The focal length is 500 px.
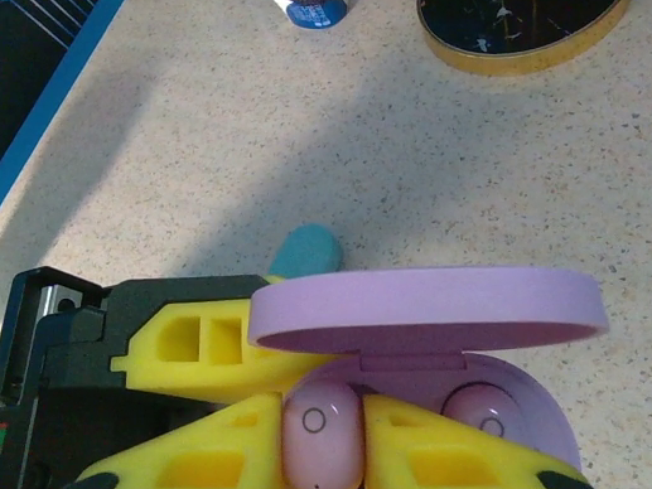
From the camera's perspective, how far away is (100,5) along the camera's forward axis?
2.224 feet

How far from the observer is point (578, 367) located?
0.277 meters

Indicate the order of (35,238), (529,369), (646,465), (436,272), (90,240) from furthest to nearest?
(35,238) > (90,240) > (529,369) > (646,465) > (436,272)

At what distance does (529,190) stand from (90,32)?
621 millimetres

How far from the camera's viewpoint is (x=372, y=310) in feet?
0.216

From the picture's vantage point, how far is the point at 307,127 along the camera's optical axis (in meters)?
0.424

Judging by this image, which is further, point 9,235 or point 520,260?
point 9,235

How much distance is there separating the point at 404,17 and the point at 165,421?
396 mm

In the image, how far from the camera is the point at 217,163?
0.451 metres

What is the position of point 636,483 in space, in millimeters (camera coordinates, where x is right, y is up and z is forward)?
(155, -119, 248)

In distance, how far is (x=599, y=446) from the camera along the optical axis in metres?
0.260

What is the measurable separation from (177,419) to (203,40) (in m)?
0.483

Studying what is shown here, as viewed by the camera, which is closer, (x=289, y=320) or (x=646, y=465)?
(x=289, y=320)

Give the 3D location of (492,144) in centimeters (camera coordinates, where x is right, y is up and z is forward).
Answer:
(11.8, 7.1, 34.9)

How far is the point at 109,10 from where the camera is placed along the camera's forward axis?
665mm

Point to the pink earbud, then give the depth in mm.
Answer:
(319,451), 81 mm

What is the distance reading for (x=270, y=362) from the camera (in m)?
0.108

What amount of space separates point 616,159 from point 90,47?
63.5cm
